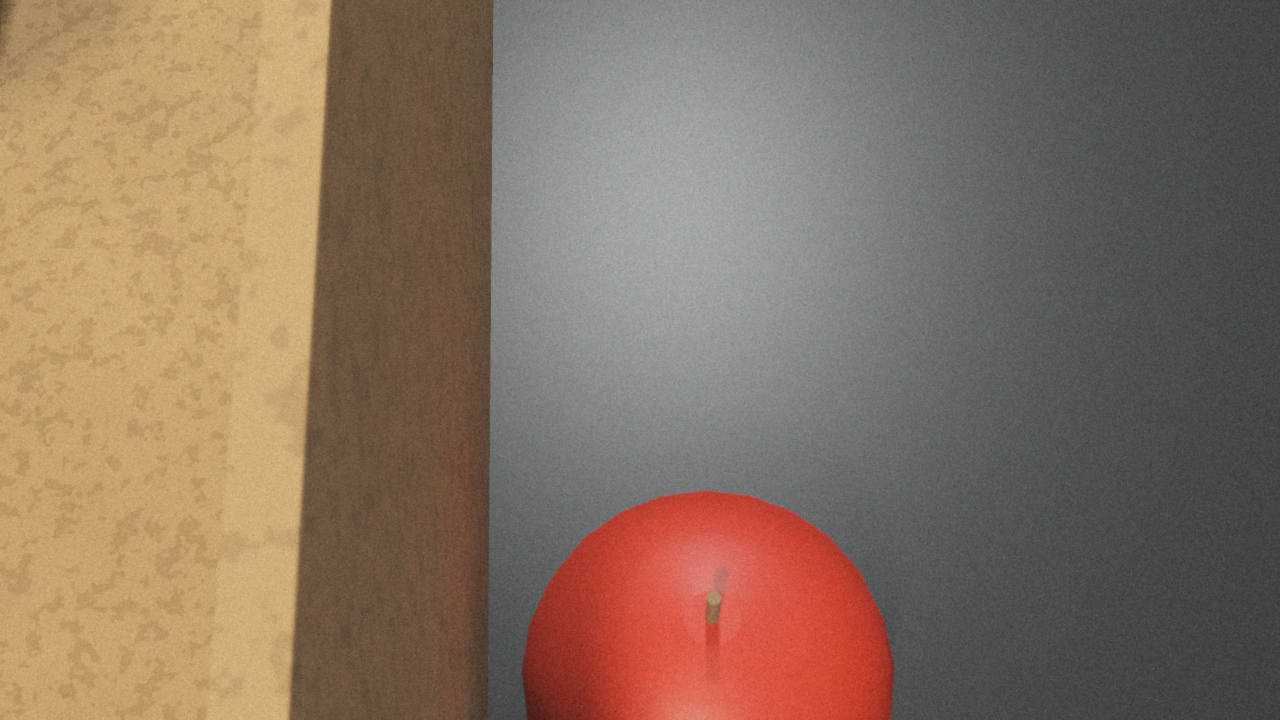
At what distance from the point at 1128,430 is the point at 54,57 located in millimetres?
280

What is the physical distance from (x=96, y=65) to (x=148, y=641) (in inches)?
6.14

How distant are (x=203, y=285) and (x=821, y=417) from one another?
0.488ft

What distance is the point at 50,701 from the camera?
1.281 ft

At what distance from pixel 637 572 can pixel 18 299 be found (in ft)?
0.602

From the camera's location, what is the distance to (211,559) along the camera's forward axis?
1.329 feet

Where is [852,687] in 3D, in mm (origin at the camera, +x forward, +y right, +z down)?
(336, 39, 60)

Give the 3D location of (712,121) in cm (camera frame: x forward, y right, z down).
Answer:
(46.2, 1.8, -6.0)

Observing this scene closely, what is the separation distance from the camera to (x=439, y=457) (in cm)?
30.7

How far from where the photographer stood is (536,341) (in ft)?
1.422

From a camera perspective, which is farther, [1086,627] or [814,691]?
[1086,627]

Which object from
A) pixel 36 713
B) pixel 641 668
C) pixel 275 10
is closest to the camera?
pixel 275 10

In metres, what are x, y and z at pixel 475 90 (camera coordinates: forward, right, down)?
(0.410, -0.036, -0.060)

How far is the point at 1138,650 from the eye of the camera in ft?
1.303

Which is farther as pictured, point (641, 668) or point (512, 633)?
point (512, 633)

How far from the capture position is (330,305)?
0.197 meters

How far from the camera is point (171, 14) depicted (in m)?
0.475

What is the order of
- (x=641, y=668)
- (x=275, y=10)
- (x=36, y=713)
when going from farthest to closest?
1. (x=36, y=713)
2. (x=641, y=668)
3. (x=275, y=10)

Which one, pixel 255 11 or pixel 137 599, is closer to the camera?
pixel 137 599

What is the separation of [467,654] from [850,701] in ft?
0.236

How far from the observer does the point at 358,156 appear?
222 mm

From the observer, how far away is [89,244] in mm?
443
